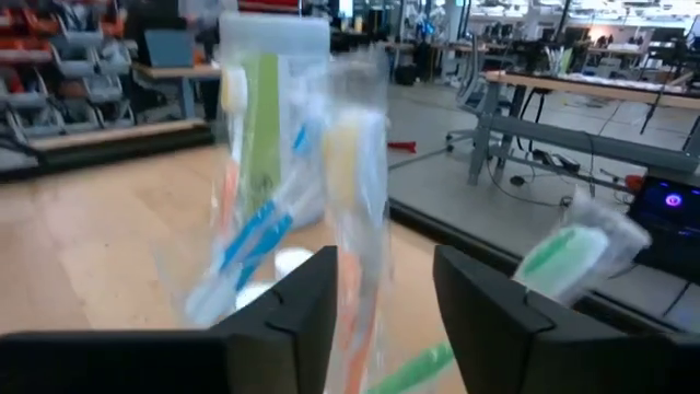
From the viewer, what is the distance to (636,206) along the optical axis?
188.2 cm

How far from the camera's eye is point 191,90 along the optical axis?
230.7 centimetres

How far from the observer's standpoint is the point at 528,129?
2.424 m

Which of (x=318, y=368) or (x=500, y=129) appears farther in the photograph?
(x=500, y=129)

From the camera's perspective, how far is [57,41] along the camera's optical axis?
64.71 inches

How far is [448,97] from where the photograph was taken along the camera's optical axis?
509.7 cm

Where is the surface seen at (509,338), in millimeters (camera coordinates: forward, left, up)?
(65, -29, -26)

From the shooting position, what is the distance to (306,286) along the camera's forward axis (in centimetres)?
7.6

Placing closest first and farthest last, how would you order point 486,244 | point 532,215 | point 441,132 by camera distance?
point 486,244 < point 532,215 < point 441,132

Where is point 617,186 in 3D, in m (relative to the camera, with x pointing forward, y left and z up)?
(2.217, -1.682, 0.077)

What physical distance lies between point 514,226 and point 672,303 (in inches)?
31.82

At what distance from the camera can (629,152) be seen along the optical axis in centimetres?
202.6

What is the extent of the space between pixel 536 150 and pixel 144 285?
9.445 ft

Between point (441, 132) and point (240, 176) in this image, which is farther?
point (441, 132)

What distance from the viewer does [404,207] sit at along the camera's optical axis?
1.402 ft

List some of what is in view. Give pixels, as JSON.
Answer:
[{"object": "wrapped brush", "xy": [352, 208]}]

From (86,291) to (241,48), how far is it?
243mm

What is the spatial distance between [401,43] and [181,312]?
5.592 meters
